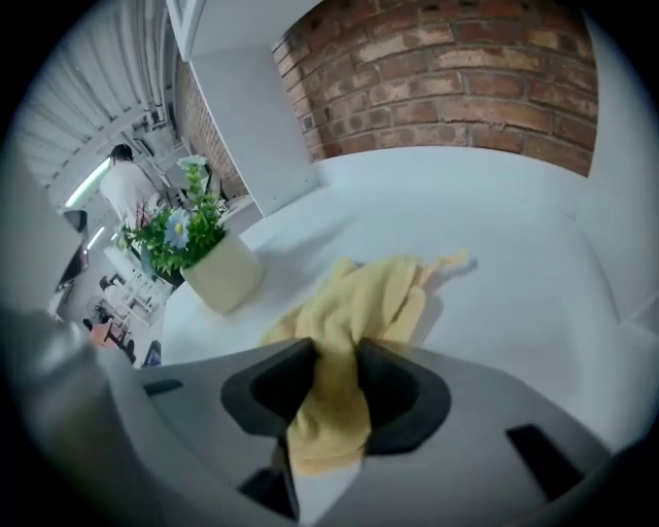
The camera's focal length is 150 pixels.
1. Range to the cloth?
Close to 11.5 cm.
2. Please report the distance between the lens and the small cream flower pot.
Looks like 16.2 cm.
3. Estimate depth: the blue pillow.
This image doesn't seem to have a blue pillow in it.
